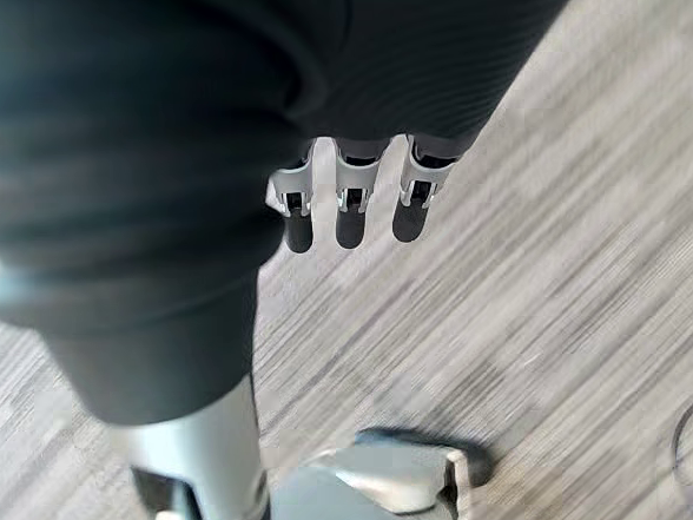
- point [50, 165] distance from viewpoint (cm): 3.9
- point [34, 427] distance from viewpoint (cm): 68.5
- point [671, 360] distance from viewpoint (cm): 47.7
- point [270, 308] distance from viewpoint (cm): 61.5
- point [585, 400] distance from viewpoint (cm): 48.8
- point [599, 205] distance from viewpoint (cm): 53.1
